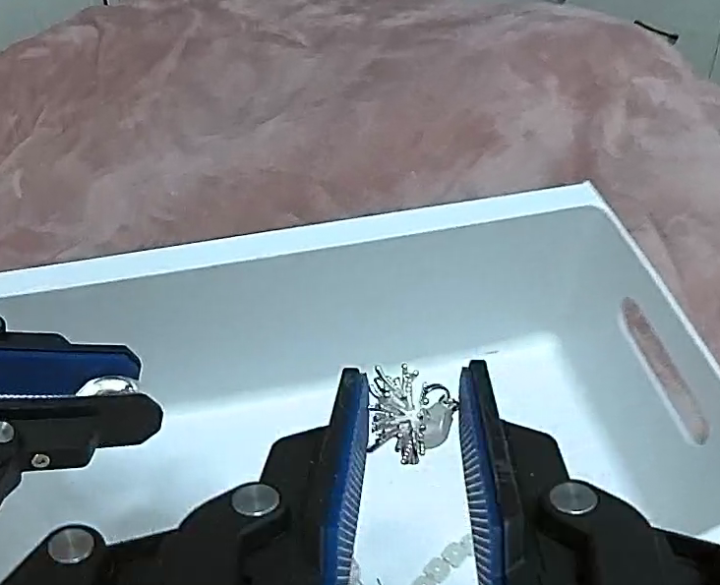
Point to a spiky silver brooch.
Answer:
(407,412)

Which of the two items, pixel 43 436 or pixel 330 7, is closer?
pixel 43 436

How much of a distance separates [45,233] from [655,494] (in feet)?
1.489

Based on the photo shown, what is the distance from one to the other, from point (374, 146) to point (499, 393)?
0.628 ft

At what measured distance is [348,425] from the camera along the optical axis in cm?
10.4

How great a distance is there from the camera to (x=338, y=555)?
8.1cm

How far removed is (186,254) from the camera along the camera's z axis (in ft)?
0.804

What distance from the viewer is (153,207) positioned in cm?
38.9

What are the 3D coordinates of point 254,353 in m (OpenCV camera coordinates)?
(-0.051, 0.030, 0.288)

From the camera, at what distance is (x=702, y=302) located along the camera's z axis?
1.141ft

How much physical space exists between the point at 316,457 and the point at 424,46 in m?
0.515

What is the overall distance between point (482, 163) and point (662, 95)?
0.254 m

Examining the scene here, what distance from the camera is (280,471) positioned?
0.096 metres

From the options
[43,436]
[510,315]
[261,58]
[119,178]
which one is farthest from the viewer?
[261,58]

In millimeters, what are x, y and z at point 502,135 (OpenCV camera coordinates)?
(106, -118, 435)

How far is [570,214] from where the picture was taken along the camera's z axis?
0.877ft

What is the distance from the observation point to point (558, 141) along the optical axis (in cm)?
45.3

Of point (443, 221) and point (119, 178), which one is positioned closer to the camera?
point (443, 221)
